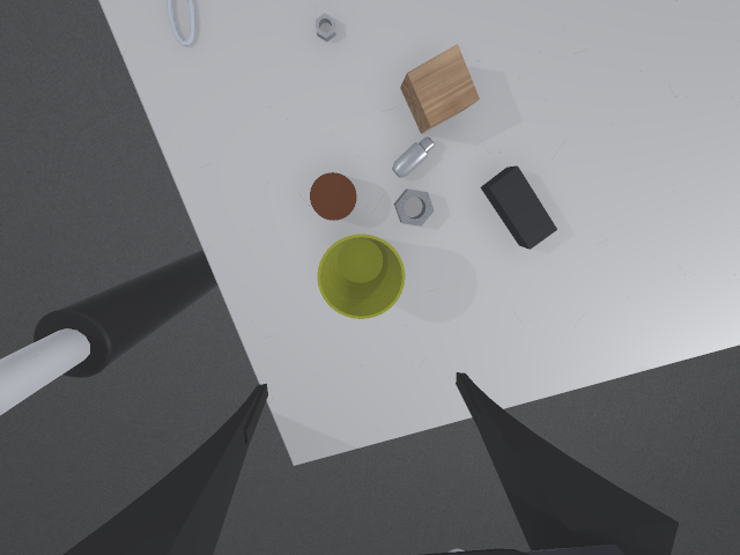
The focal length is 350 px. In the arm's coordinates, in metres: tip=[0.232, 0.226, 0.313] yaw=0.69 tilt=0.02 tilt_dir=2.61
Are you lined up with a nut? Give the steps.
Nut: at (423, 212)
Where the gripper would land: (358, 257)
Gap right in the image ≈ 0.077 m
Gap up in the image ≈ 0.052 m
Image right, in the arm's axes = (cos(yaw), sin(yaw)) = (cos(0.69), sin(0.69)) = (0.771, 0.637)
Image up, in the arm's axes = (-sin(yaw), cos(yaw)) = (-0.637, 0.771)
Move = gap right · image right + gap up · image up = 0.077 · (0.771, 0.637) + 0.052 · (-0.637, 0.771) = (0.026, 0.089) m
Goal = tip + move = (0.232, 0.226) + (0.026, 0.089) = (0.258, 0.315) m
Distance to move = √(0.026² + 0.089²) = 0.093 m
Lined up (within 0.02 m)? 0.093 ≥ 0.02, so no
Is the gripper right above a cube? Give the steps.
Cube: at (438, 89)
Where the gripper would land: (358, 257)
Gap right in the image ≈ 0.084 m
Gap up in the image ≈ 0.171 m
Image right, in the arm's axes = (cos(yaw), sin(yaw)) = (cos(0.69), sin(0.69)) = (0.771, 0.637)
Image up, in the arm's axes = (-sin(yaw), cos(yaw)) = (-0.637, 0.771)
Move = gap right · image right + gap up · image up = 0.084 · (0.771, 0.637) + 0.171 · (-0.637, 0.771) = (-0.044, 0.185) m
Goal = tip + move = (0.232, 0.226) + (-0.044, 0.185) = (0.188, 0.411) m
Distance to move = √((-0.044)² + 0.185²) = 0.190 m
Lined up (within 0.02 m)? 0.190 ≥ 0.02, so no
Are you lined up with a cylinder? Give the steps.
Cylinder: at (333, 195)
Where the gripper would land: (358, 257)
Gap right in the image ≈ -0.024 m
Gap up in the image ≈ 0.074 m
Image right, in the arm's axes = (cos(yaw), sin(yaw)) = (cos(0.69), sin(0.69)) = (0.771, 0.637)
Image up, in the arm's axes = (-sin(yaw), cos(yaw)) = (-0.637, 0.771)
Move = gap right · image right + gap up · image up = -0.024 · (0.771, 0.637) + 0.074 · (-0.637, 0.771) = (-0.066, 0.042) m
Goal = tip + move = (0.232, 0.226) + (-0.066, 0.042) = (0.166, 0.268) m
Distance to move = √((-0.066)² + 0.042²) = 0.078 m
Lined up (within 0.02 m)? 0.078 ≥ 0.02, so no
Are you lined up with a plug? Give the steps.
Plug: at (413, 157)
Where the gripper would land: (358, 257)
Gap right in the image ≈ 0.064 m
Gap up in the image ≈ 0.112 m
Image right, in the arm's axes = (cos(yaw), sin(yaw)) = (cos(0.69), sin(0.69)) = (0.771, 0.637)
Image up, in the arm's axes = (-sin(yaw), cos(yaw)) = (-0.637, 0.771)
Move = gap right · image right + gap up · image up = 0.064 · (0.771, 0.637) + 0.112 · (-0.637, 0.771) = (-0.022, 0.127) m
Goal = tip + move = (0.232, 0.226) + (-0.022, 0.127) = (0.210, 0.353) m
Distance to move = √((-0.022)² + 0.127²) = 0.129 m
Lined up (within 0.02 m)? 0.129 ≥ 0.02, so no
